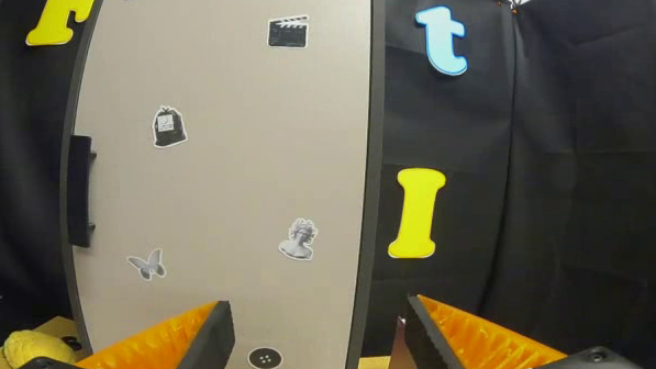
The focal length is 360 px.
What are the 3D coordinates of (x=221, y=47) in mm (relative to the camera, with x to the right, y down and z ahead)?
(-184, -263, 554)

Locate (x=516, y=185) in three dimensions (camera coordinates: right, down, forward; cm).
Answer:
(62.5, 1.8, 107.0)

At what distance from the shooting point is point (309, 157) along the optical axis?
0.57 metres

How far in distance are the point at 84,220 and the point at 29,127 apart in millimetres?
516

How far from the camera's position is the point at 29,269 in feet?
2.44

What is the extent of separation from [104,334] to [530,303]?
1113 mm

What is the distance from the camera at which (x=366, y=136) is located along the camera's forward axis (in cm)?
58.3

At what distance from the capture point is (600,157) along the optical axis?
0.74 metres

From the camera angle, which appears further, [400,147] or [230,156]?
[400,147]

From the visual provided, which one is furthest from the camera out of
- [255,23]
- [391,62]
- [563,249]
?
[391,62]

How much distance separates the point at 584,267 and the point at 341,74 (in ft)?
2.72

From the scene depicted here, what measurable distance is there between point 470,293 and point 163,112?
113.8 cm

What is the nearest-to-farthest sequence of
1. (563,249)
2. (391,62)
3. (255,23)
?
(255,23), (563,249), (391,62)

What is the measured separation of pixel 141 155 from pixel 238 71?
237 millimetres

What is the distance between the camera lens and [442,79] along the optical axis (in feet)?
3.50

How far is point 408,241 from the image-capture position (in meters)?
1.09

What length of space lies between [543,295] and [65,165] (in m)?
1.24

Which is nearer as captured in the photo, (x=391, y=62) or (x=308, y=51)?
(x=308, y=51)

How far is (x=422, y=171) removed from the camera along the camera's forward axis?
1.08 metres

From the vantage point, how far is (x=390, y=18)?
1.02 meters

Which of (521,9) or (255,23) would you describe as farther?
(521,9)

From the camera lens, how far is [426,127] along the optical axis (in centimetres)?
107.3

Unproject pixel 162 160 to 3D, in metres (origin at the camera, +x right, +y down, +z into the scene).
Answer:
(-0.280, -0.040, 0.559)
